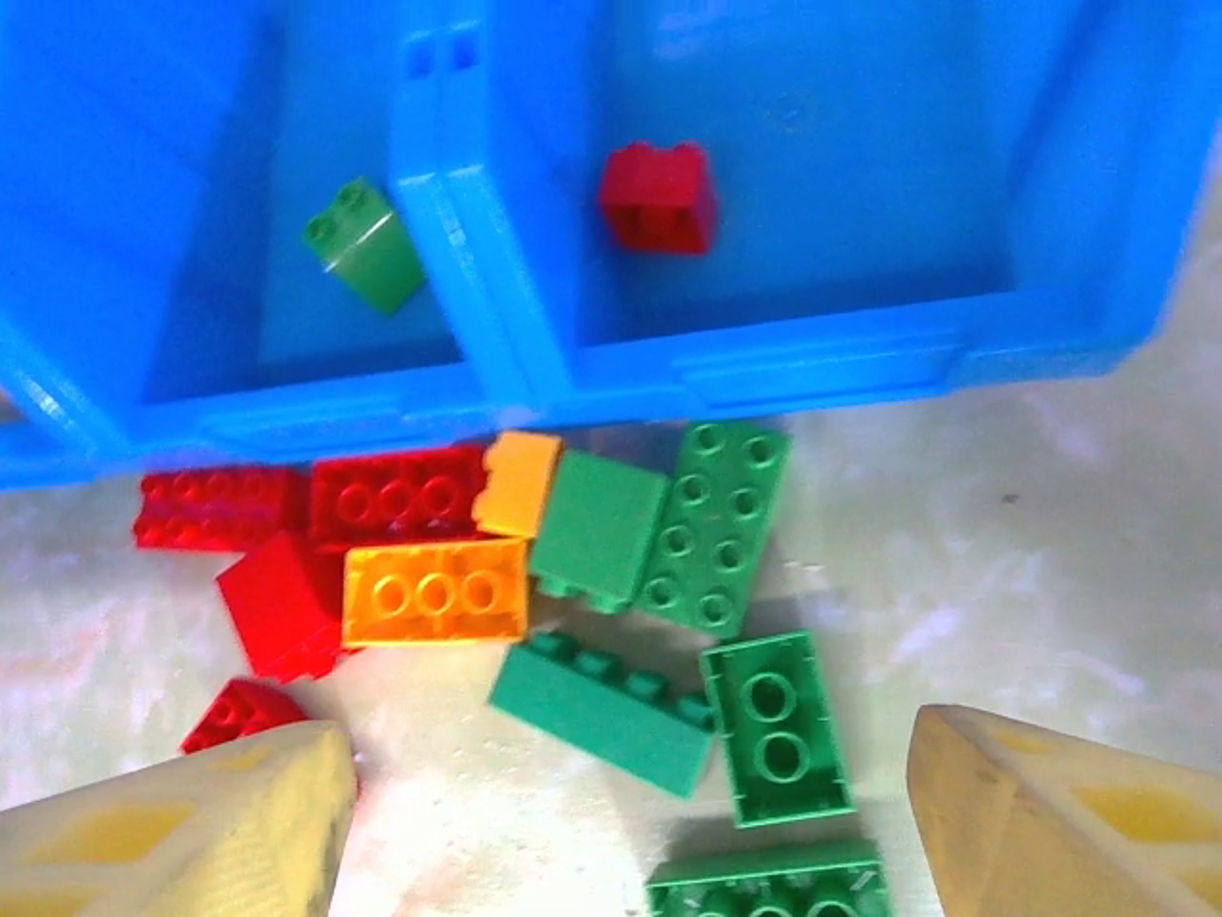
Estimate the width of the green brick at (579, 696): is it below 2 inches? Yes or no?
Yes.

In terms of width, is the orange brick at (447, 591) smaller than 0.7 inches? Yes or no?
No.

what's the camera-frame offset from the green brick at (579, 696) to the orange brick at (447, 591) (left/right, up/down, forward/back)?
Left: 1.7 inches, up: 1.0 inches, forward: 1.2 inches.

